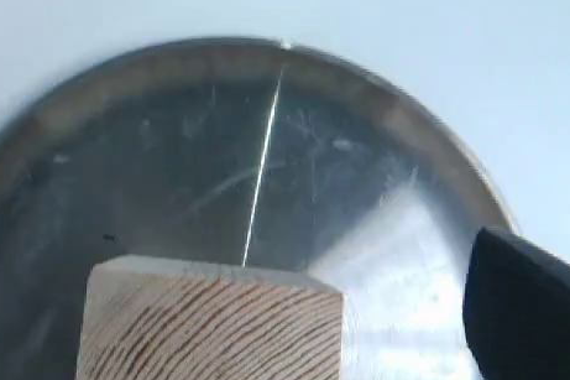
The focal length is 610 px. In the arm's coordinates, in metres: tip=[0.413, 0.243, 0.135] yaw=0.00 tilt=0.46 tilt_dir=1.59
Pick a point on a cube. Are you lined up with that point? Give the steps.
Cube: at (210, 365)
Going straight down, the gripper lands at: (218, 242)
Error right in the image ≈ -0.003 m
Error up in the image ≈ -0.031 m
Image right, in the arm's axes = (cos(yaw), sin(yaw)) = (cos(0.00), sin(0.00)) = (1.000, 0.000)
Image up, in the arm's axes = (-sin(yaw), cos(yaw)) = (0.000, 1.000)
Move = error right · image right + error up · image up = -0.003 · (1.000, 0.000) + (-0.031) · (0.000, 1.000) = (-0.003, -0.031) m
Target = tip + move = (0.413, 0.243) + (-0.003, -0.031) = (0.410, 0.212) m
Length of the move = √((-0.003)² + (-0.031)²) = 0.031 m
Lined up (within 0.02 m)? 0.031 ≥ 0.02, so no
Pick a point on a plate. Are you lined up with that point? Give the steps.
Plate: at (198, 131)
Going straight down, the gripper lands at: (218, 242)
Error right in the image ≈ -0.010 m
Error up in the image ≈ 0.049 m
Image right, in the arm's axes = (cos(yaw), sin(yaw)) = (cos(0.00), sin(0.00)) = (1.000, 0.000)
Image up, in the arm's axes = (-sin(yaw), cos(yaw)) = (0.000, 1.000)
Move = error right · image right + error up · image up = -0.010 · (1.000, 0.000) + 0.049 · (0.000, 1.000) = (-0.010, 0.049) m
Target = tip + move = (0.413, 0.243) + (-0.010, 0.049) = (0.403, 0.292) m
Length of the move = √((-0.010)² + 0.049²) = 0.050 m
Lined up (within 0.02 m)? 0.050 ≥ 0.02, so no
